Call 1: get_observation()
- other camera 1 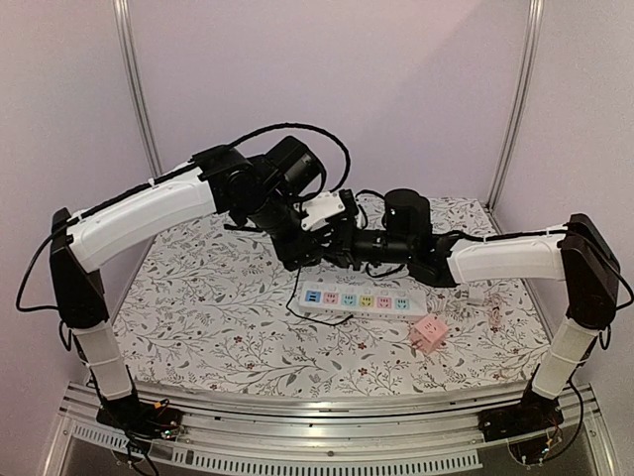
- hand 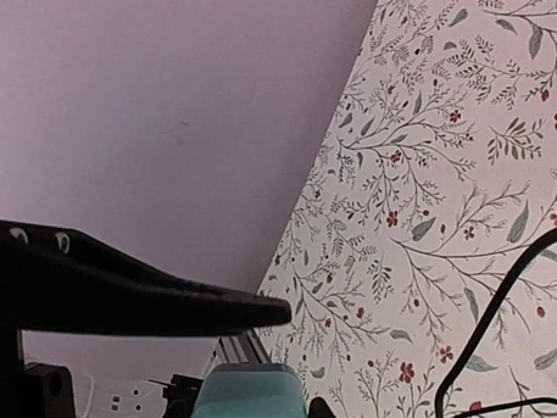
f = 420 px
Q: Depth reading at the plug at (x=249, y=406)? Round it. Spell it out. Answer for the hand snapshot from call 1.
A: Eight centimetres.
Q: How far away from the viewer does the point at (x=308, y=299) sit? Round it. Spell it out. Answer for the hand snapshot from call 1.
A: Fifty-three centimetres.
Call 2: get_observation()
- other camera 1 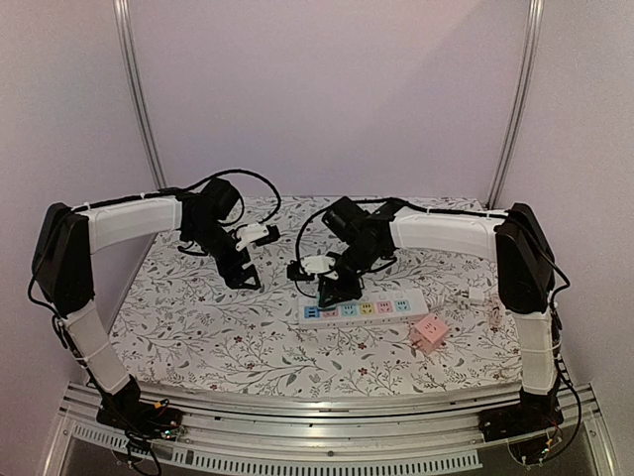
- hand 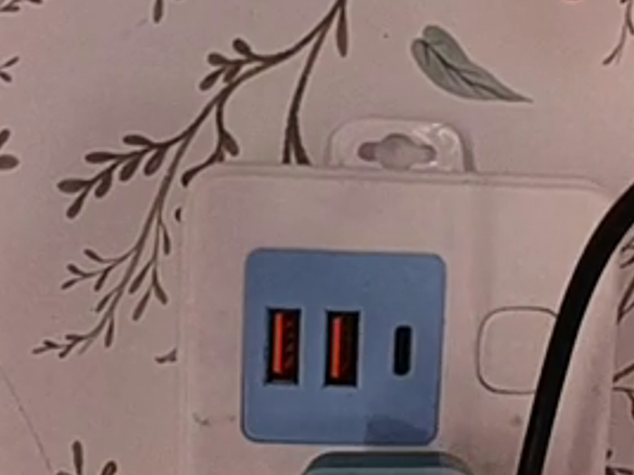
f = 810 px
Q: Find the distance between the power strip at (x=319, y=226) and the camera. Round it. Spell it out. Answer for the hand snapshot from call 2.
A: Fourteen centimetres.
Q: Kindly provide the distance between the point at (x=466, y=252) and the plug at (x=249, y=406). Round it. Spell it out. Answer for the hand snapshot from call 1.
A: Thirty centimetres.
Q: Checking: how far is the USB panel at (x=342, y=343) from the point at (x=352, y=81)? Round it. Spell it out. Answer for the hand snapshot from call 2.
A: Six centimetres.
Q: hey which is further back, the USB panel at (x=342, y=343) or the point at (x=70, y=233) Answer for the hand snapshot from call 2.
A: The point at (x=70, y=233).
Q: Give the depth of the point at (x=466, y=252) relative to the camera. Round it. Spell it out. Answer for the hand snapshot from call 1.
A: Thirty-three centimetres.
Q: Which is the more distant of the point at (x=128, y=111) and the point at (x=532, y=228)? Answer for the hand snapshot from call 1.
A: The point at (x=128, y=111).
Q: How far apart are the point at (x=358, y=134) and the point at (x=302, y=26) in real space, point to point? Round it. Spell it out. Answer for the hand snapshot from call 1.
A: Twenty-two centimetres.
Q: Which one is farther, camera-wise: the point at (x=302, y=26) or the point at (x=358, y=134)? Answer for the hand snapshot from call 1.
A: The point at (x=302, y=26).
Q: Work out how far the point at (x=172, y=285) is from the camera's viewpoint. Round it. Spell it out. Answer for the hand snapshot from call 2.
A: Seventeen centimetres.
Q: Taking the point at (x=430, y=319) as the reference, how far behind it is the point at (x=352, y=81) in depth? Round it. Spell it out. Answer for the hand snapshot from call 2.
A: Three centimetres.
